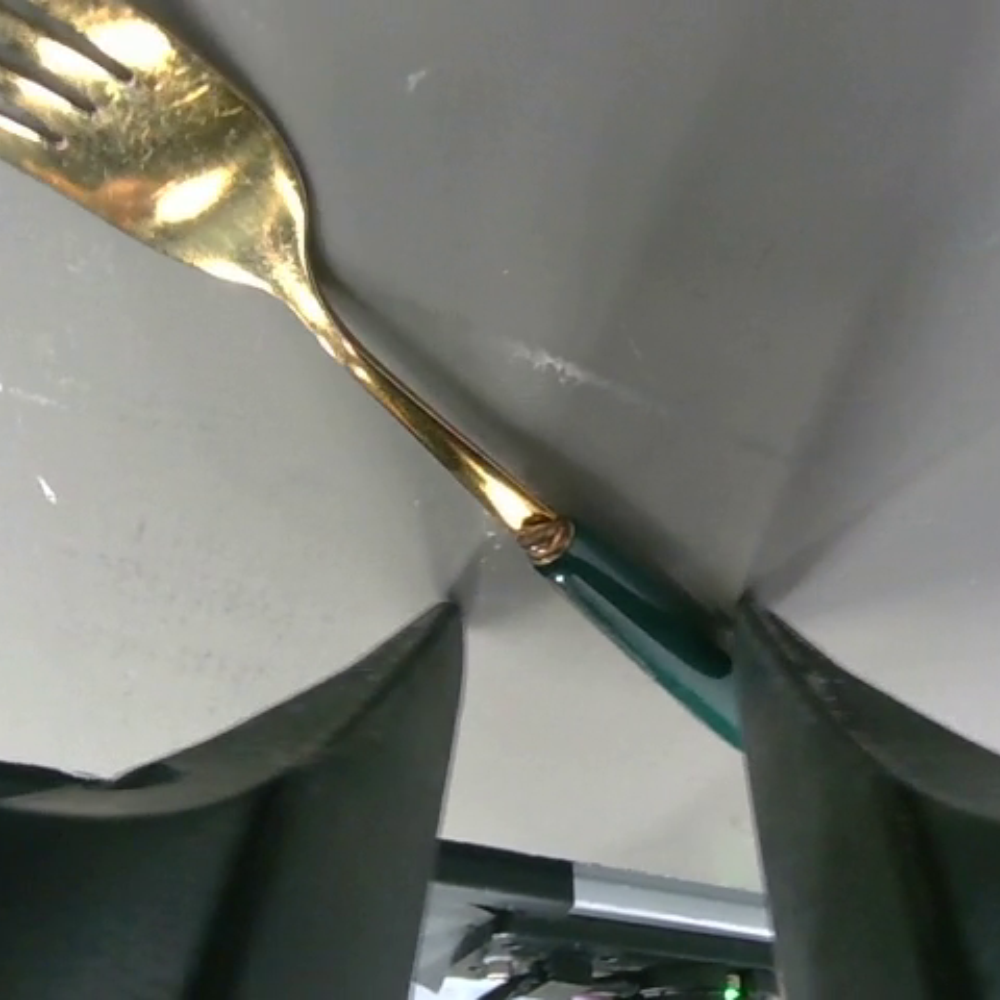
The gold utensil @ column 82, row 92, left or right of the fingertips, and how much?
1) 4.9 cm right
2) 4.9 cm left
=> 2) 4.9 cm left
